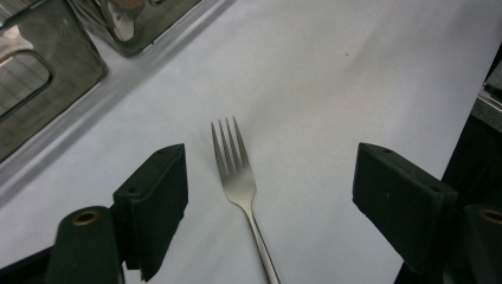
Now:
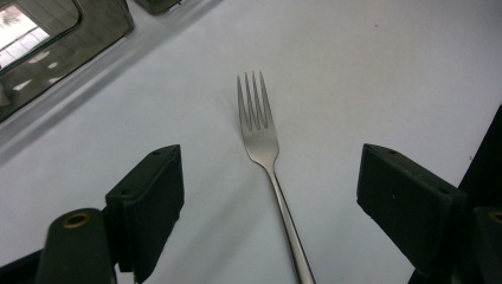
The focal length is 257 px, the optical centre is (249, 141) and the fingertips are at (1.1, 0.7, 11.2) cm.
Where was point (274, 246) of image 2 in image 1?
[253, 282]
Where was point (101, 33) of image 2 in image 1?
[75, 81]
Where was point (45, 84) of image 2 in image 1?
[19, 140]
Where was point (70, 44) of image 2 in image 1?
[45, 96]
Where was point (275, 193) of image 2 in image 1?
[253, 233]
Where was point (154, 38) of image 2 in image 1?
[129, 81]
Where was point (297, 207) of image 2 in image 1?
[275, 245]
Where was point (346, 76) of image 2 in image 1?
[319, 108]
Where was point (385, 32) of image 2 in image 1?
[355, 60]
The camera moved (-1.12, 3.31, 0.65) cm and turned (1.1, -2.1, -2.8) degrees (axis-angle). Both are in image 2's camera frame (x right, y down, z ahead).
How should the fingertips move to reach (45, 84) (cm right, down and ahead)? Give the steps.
Match in image 1: (19, 140)
Lens distortion: small
With the camera's turn undone = (19, 140) rotated by (-1.1, 2.1, 2.8) degrees = (36, 134)
Parallax in y = 134 − 84 = 50 px
Pixels from centre = 134 − 141 = -7 px
Depth = (focal length × move down − pixels from centre × move ahead) ÷ parallax = (257 × 3.31 − (-7) × 0.65) ÷ 50 = (850.67 − (-4.55)) ÷ 50 = 855.22 ÷ 50 = 17.1 cm
Right of the camera ≈ -13.7 cm
Down from the camera ≈ -3.9 cm
Offset = (right, down, depth) − fingertips = (-13.7, -3.9, 17.1) − (1.1, 0.7, 11.2) = (-14.8, -4.6, 5.9) cm
If I closed now, would that point be between the fingertips? no
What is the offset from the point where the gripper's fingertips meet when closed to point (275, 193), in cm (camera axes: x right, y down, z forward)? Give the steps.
Match in image 1: (253, 233)
Lens distortion: small
With the camera's turn undone = (253, 233) rotated by (-1.1, 2.1, 2.8) degrees = (258, 239)
Parallax in y = 239 − 193 = 46 px
Pixels from centre = 239 − 141 = 98 px
Depth = (focal length × move down − pixels from centre × move ahead) ÷ parallax = (257 × 3.31 − 98 × 0.65) ÷ 46 = (850.67 − 63.7) ÷ 46 = 786.97 ÷ 46 = 17.1 cm
Right of the camera = (x − centre x) × depth ÷ focal length = (275 − 249) × 17.1 ÷ 257 = 1.7 cm
Down from the camera = (y − centre y) × depth ÷ focal length = (193 − 141) × 17.1 ÷ 257 = 3.5 cm
Offset = (right, down, depth) − fingertips = (1.7, 3.5, 17.1) − (1.1, 0.7, 11.2) = (0.6, 2.8, 5.9) cm
If I closed now, would that point be between the fingertips? no
